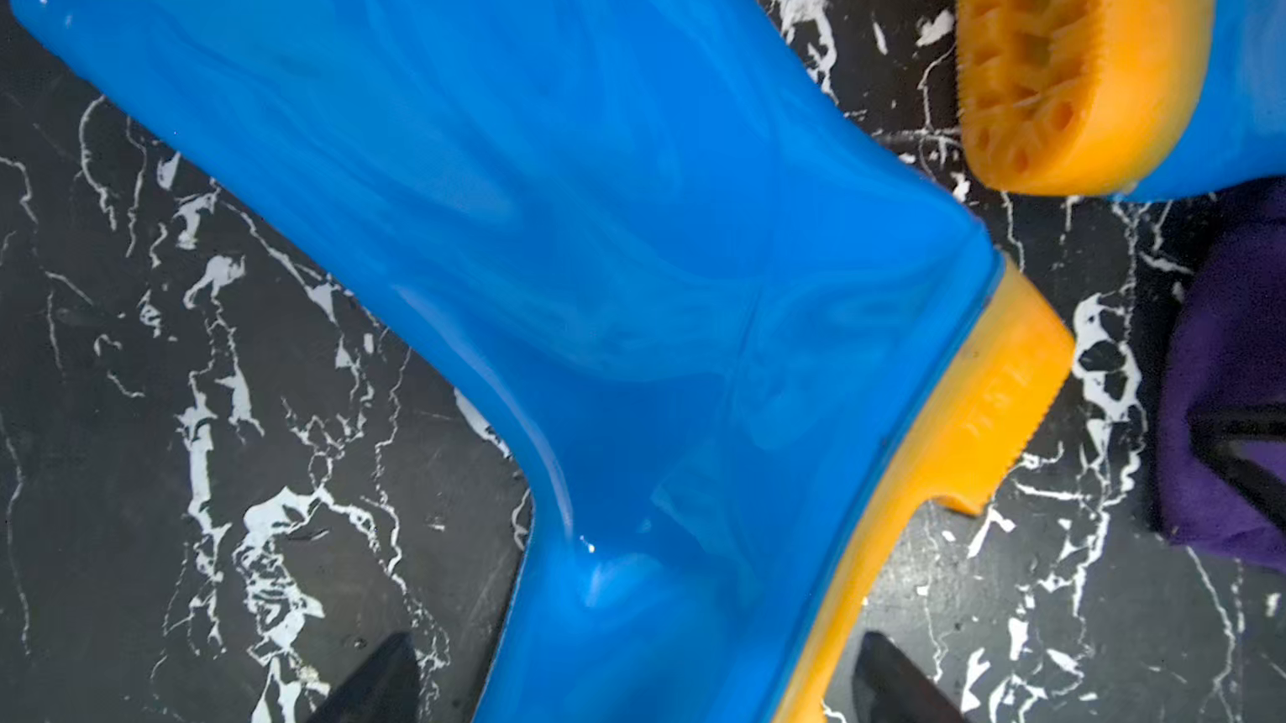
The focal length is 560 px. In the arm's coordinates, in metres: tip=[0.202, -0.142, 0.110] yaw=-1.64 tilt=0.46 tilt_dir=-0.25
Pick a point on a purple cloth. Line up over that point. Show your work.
Purple cloth: pixel (1264, 331)
Where the gripper would land: (617, 512)
Gap right in the image ≈ 0.216 m
Gap up in the image ≈ 0.052 m
Image right, in the arm's axes = (cos(yaw), sin(yaw)) = (cos(-1.64), sin(-1.64)) = (-0.069, -0.998)
Image up, in the arm's axes = (-sin(yaw), cos(yaw)) = (0.998, -0.069)
Move = gap right * image right + gap up * image up = 0.216 * (-0.069, -0.998) + 0.052 * (0.998, -0.069) = (0.037, -0.219) m
New position = tip + move = (0.202, -0.142) + (0.037, -0.219) = (0.239, -0.361) m
Length of the move = sqrt(0.037^2 + (-0.219)^2) = 0.222 m
Lined up already (within 0.02 m)? 0.222 >= 0.02, so no
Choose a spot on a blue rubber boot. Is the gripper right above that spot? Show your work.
Blue rubber boot: pixel (385, 100)
Where the gripper would land: (617, 512)
Gap right in the image ≈ -0.067 m
Gap up in the image ≈ 0.119 m
Image right, in the arm's axes = (cos(yaw), sin(yaw)) = (cos(-1.64), sin(-1.64)) = (-0.069, -0.998)
Image up, in the arm's axes = (-sin(yaw), cos(yaw)) = (0.998, -0.069)
Move = gap right * image right + gap up * image up = -0.067 * (-0.069, -0.998) + 0.119 * (0.998, -0.069) = (0.123, 0.059) m
New position = tip + move = (0.202, -0.142) + (0.123, 0.059) = (0.325, -0.083) m
Length of the move = sqrt(0.123^2 + 0.059^2) = 0.136 m
Lined up (within 0.02 m)? 0.136 >= 0.02, so no
